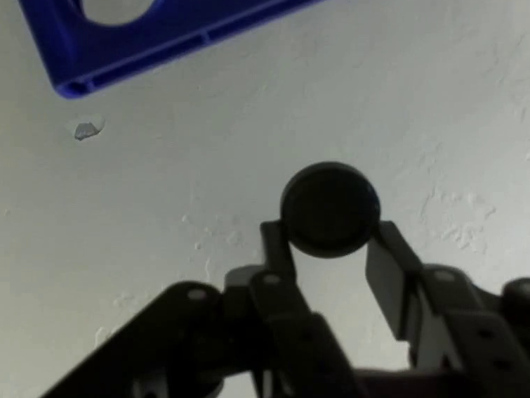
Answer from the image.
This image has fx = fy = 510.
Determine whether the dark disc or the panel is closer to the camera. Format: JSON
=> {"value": "panel"}
